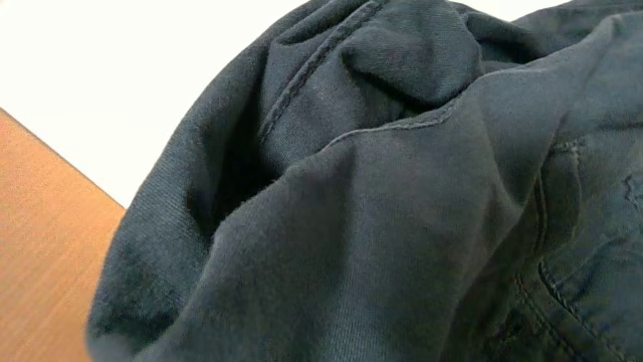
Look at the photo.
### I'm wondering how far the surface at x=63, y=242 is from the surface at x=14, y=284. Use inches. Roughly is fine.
2 inches.

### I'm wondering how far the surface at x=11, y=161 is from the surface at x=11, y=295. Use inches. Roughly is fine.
5 inches.

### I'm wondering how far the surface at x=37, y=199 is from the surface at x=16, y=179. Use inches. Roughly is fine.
1 inch.

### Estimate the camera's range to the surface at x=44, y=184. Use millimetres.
327 millimetres.

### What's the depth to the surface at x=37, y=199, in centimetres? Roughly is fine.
32 centimetres.

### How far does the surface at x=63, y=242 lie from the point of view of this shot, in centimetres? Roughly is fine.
33 centimetres.

